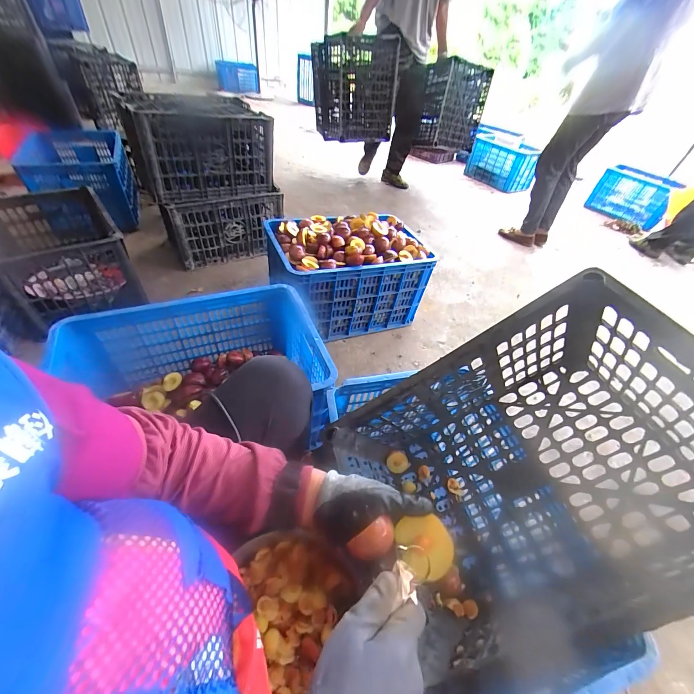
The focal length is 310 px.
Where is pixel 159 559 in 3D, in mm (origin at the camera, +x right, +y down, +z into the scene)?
(-132, 149, 220)

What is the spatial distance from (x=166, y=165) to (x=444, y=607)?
146.0 cm

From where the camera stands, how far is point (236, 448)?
1.214ft

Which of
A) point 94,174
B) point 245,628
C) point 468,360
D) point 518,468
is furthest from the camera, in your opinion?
point 94,174

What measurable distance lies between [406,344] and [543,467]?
2.408ft

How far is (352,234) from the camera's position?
1036 millimetres

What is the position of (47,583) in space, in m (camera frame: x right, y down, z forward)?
(-0.146, 0.116, 0.153)

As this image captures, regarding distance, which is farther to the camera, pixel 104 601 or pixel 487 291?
pixel 487 291

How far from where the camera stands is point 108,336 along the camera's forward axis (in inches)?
29.13

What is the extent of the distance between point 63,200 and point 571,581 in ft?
5.927

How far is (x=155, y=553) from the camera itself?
0.724 feet

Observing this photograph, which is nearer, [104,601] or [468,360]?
[104,601]

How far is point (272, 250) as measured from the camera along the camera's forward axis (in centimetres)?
102.0

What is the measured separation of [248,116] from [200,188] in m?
0.306

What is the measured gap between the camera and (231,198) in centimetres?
125.7

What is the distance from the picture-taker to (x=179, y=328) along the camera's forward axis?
2.676 ft

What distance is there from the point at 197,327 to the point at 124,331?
160 mm

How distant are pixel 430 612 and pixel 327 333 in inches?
31.71

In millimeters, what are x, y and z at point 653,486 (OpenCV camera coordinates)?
(491, 223, 502)

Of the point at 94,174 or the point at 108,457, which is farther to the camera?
the point at 94,174

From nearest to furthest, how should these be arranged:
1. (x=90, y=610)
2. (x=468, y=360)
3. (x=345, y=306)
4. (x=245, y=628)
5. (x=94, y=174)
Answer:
(x=90, y=610) → (x=245, y=628) → (x=468, y=360) → (x=345, y=306) → (x=94, y=174)

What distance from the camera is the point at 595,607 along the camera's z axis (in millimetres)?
470

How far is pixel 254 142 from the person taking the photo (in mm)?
1193
